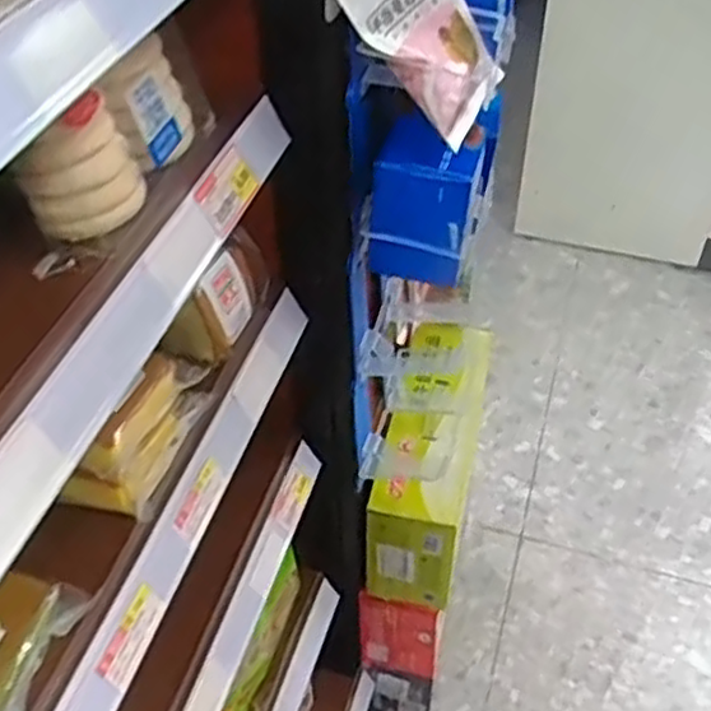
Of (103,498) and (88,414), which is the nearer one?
(88,414)

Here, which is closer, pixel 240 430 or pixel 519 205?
pixel 240 430

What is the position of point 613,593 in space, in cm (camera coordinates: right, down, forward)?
(50.3, 46.2, 168.0)

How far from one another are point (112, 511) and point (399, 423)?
1.794ft

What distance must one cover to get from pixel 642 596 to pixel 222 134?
1.383 meters

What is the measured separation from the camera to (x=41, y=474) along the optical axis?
43.9 centimetres

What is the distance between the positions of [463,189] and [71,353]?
13.59 inches

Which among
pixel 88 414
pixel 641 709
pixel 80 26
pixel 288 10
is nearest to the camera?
pixel 80 26

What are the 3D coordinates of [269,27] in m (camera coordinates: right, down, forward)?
(-0.065, -0.248, 0.633)

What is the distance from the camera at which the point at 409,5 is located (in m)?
0.613

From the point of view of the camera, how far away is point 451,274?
2.419 ft

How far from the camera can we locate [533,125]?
2.477m

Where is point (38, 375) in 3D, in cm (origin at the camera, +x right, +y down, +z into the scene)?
(-16.5, 1.0, 44.6)

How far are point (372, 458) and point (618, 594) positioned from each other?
0.896 m

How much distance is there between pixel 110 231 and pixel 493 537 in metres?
1.402

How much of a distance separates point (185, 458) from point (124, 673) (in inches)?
6.05

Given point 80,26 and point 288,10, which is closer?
point 80,26

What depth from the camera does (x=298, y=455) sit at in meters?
0.974

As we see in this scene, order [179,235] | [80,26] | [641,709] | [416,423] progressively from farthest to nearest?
1. [641,709]
2. [416,423]
3. [179,235]
4. [80,26]

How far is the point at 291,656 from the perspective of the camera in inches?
44.07

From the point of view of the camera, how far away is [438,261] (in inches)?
28.59

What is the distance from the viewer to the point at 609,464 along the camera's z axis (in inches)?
76.84

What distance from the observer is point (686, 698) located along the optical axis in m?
1.548
